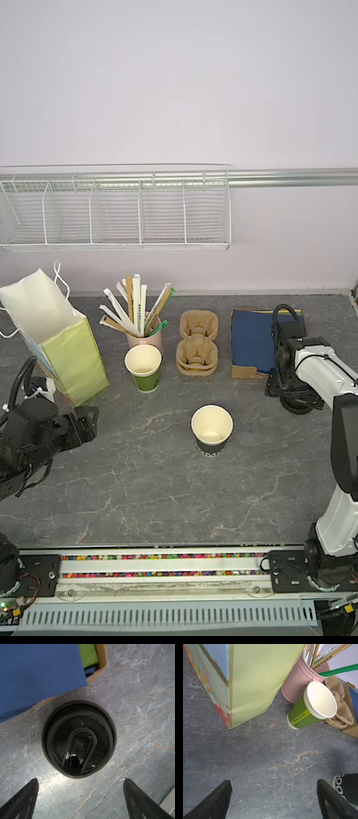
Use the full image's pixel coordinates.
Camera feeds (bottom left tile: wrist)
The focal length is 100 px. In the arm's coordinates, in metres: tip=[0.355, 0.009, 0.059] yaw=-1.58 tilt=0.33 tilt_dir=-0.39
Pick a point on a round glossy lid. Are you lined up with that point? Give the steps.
Round glossy lid: pixel (78, 739)
Where the gripper would land: (77, 773)
Error right in the picture ≈ 0.002 m
Error up in the picture ≈ 0.037 m
Picture right, in the arm's axes = (cos(yaw), sin(yaw)) = (cos(-1.58), sin(-1.58)) = (-0.009, -1.000)
Picture up, in the arm's axes = (-sin(yaw), cos(yaw)) = (1.000, -0.009)
Move = error right × picture right + error up × picture up = 0.002 × (-0.009, -1.000) + 0.037 × (1.000, -0.009) = (0.037, -0.002) m
New position = tip + move = (0.355, 0.009) + (0.037, -0.002) = (0.392, 0.007) m
Distance to move = √(0.037² + (-0.002)²) = 0.037 m
Lined up (within 0.02 m)? 0.037 ≥ 0.02, so no
